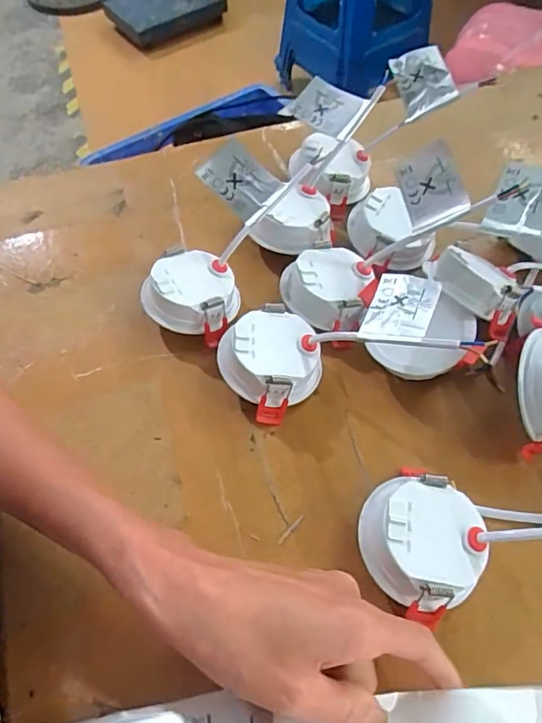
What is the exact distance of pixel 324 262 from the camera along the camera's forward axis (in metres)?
0.385

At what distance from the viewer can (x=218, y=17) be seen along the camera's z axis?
2.304 meters

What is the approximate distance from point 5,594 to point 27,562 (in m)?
0.019

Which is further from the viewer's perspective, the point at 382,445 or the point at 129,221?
the point at 129,221

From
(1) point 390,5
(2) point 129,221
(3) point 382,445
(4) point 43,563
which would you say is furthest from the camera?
(1) point 390,5

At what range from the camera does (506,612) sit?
290 millimetres

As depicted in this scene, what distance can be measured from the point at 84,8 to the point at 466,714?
2898 millimetres

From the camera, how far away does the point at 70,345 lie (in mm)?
391

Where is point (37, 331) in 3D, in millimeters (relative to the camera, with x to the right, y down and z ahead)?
(-177, -23, 400)

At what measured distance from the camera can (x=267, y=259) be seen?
1.382 ft

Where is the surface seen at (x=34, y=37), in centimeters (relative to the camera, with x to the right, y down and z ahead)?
(-106.7, -146.0, 238.0)

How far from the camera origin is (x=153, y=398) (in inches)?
14.35

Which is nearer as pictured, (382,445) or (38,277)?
(382,445)

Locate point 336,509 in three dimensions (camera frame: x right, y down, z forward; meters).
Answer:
(0.040, 0.090, 0.321)

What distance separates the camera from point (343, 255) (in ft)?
1.307

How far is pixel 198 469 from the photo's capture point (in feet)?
1.102

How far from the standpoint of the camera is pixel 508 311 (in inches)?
13.96

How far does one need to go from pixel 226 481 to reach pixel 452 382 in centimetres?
17.0

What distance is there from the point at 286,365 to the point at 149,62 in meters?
2.421

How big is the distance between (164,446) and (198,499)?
0.043 m

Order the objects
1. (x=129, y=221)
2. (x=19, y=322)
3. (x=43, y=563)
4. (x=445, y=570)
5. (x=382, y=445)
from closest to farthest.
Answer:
(x=445, y=570)
(x=43, y=563)
(x=382, y=445)
(x=19, y=322)
(x=129, y=221)

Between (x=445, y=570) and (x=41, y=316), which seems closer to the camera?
(x=445, y=570)
